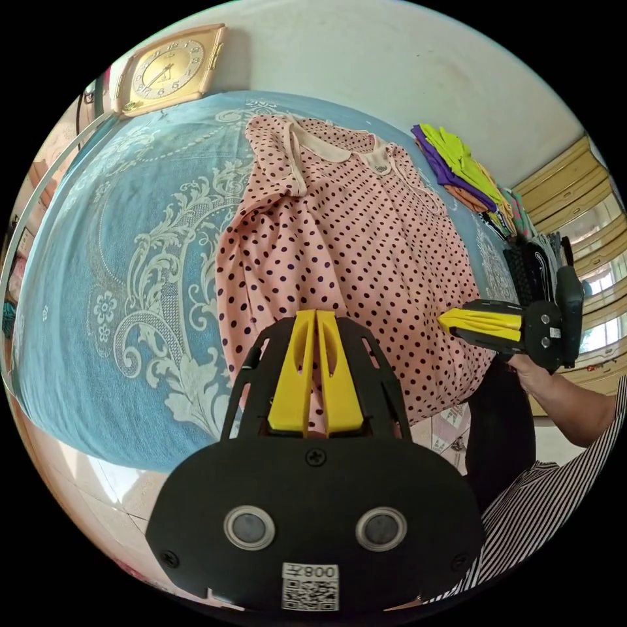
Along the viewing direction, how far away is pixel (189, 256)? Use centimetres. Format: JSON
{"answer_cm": 17.8}
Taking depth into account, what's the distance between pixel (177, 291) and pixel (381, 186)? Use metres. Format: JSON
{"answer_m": 0.402}
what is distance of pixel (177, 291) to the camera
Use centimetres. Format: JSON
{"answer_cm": 16.6}
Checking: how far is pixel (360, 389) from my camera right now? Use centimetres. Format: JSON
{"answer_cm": 7.3}
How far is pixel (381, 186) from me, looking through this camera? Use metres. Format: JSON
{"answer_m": 0.306}
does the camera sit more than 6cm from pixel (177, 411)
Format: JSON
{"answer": true}
